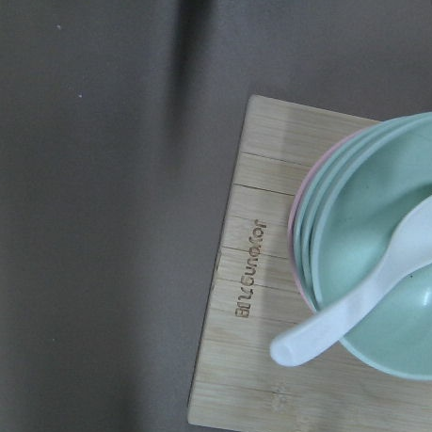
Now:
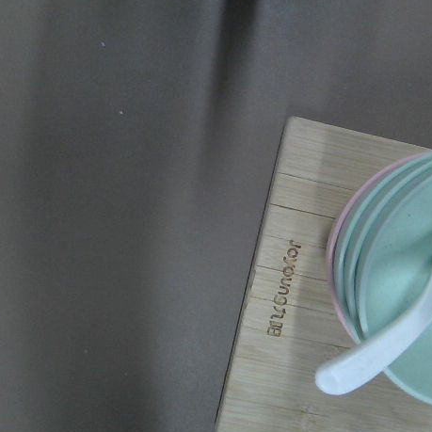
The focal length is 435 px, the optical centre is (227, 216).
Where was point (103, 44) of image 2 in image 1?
[59, 26]
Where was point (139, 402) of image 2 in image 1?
[110, 389]
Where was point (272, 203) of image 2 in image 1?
[236, 183]
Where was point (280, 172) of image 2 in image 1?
[243, 152]
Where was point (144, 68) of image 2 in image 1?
[102, 49]
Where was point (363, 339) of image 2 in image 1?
[319, 310]
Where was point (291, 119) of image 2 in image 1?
[253, 97]
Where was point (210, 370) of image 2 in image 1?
[180, 354]
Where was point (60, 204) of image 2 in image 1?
[21, 191]
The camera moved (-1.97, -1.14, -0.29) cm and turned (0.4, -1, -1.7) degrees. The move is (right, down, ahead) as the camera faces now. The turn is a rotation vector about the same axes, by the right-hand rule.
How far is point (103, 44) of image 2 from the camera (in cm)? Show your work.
Match in image 1: (59, 26)
Lens distortion: small
With the camera's turn undone = (59, 26) rotated by (-0.4, 1, 1.7) degrees = (74, 26)
Shift in x = 74 − 103 = -29 px
Pixels from centre = 74 − 227 = -153 px
Depth = (focal length × move right − pixels from centre × move ahead) / shift = (435 × (-1.97) − (-153) × (-0.29)) / (-29) = (-856.95 − 44.37) / (-29) = -901.32 / (-29) = 31.1 cm
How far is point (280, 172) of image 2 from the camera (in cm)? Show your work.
Match in image 1: (243, 152)
Lens distortion: small
With the camera's turn undone = (243, 152) rotated by (-0.4, 1, 1.7) degrees = (252, 156)
Shift in x = 252 − 280 = -28 px
Pixels from centre = 252 − 227 = 25 px
Depth = (focal length × move right − pixels from centre × move ahead) / shift = (435 × (-1.97) − 25 × (-0.29)) / (-28) = (-856.95 − (-7.25)) / (-28) = -849.7 / (-28) = 30.3 cm
